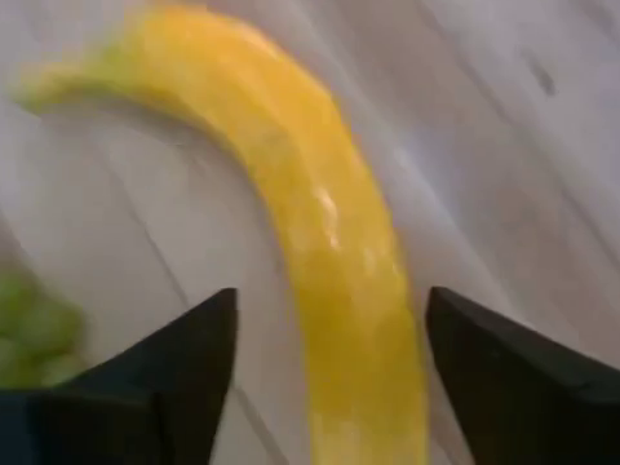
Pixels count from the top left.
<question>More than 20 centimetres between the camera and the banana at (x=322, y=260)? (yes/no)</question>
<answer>No</answer>
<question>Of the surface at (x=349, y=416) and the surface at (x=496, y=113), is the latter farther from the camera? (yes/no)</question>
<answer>Yes</answer>
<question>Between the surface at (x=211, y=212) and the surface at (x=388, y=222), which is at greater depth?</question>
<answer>The surface at (x=211, y=212)</answer>
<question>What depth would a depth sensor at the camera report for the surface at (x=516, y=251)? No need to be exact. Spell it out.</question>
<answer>Thirteen centimetres</answer>
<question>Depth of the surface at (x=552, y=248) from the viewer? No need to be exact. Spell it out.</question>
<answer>Thirteen centimetres</answer>
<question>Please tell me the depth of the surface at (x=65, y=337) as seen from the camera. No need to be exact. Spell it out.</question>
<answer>Thirteen centimetres</answer>
